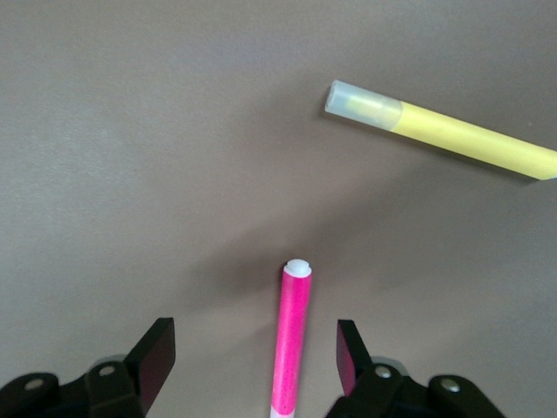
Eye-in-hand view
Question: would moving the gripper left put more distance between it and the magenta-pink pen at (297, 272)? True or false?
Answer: true

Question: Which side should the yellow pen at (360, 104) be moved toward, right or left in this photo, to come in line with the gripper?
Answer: left

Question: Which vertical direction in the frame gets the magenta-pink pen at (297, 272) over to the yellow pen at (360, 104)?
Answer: up

